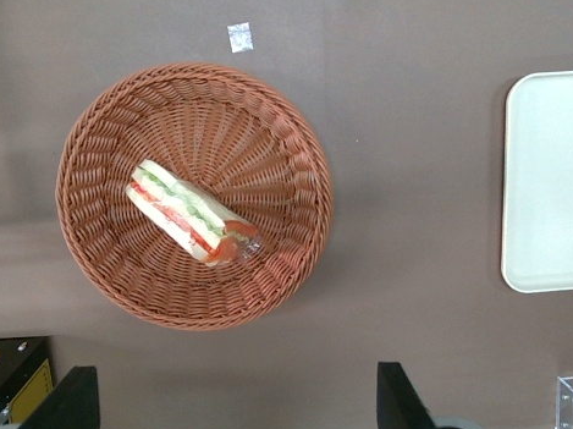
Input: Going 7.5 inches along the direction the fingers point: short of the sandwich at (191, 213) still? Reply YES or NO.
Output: YES.
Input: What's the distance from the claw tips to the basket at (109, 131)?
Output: Approximately 16.2 inches.
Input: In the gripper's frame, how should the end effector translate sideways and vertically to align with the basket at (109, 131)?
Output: Left 6.4 inches, then up 2.5 inches.
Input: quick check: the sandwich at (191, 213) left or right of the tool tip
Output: Left.
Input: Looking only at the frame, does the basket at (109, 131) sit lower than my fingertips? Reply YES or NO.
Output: NO.
